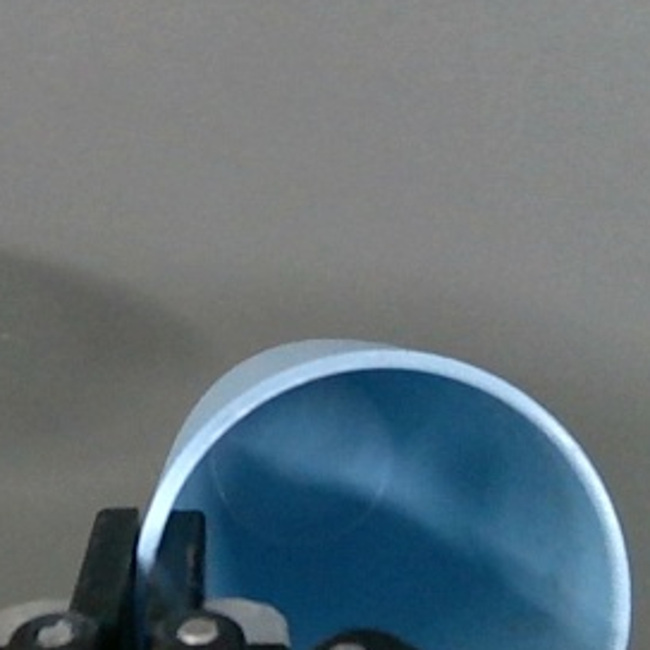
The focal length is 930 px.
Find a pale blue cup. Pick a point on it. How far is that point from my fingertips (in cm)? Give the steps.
Where the fingertips would meet: pixel (152, 604), depth: about 16.4 cm
Pale blue cup: pixel (381, 488), depth: about 23.0 cm
Forward = object depth - fingertip depth = 23.0 - 16.4 = 6.6 cm
Right of the fingertips: about 5.3 cm
Down from the fingertips: about -0.4 cm
Distance = sqrt(forward^2 + right^2 + down^2) = sqrt(6.6^2 + 5.3^2 + (-0.4)^2) = 8.5 cm
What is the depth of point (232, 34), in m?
0.29
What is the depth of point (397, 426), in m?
0.23
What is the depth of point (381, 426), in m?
0.23
